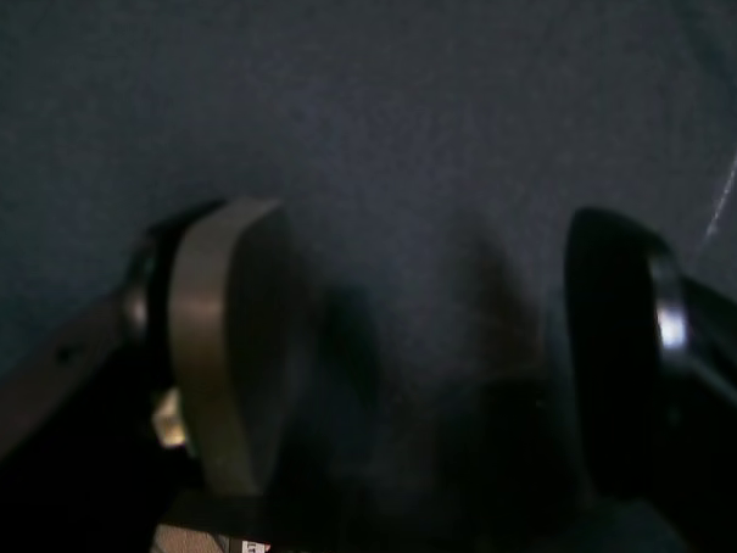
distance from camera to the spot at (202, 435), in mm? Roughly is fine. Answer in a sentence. Seen from the camera, the spot at (202, 435) lies at a depth of 86 mm.
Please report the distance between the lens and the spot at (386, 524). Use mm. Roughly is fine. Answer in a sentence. The spot at (386, 524) appears at a camera distance of 187 mm.
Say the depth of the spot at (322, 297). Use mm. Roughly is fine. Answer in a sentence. By my estimate, the spot at (322, 297) is 183 mm from the camera.
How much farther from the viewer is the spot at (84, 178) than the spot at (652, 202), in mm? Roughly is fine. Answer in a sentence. The spot at (84, 178) sits deeper in the scene than the spot at (652, 202), by 29 mm.
